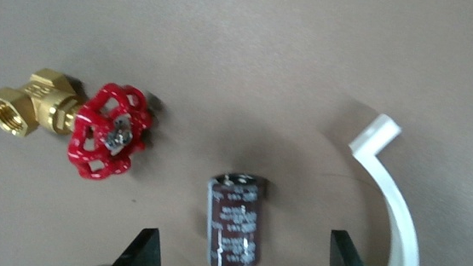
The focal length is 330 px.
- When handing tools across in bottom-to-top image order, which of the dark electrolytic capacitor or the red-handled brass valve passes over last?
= the red-handled brass valve
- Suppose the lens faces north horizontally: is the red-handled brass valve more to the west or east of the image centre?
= west
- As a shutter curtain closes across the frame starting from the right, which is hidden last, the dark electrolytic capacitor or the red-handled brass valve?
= the red-handled brass valve
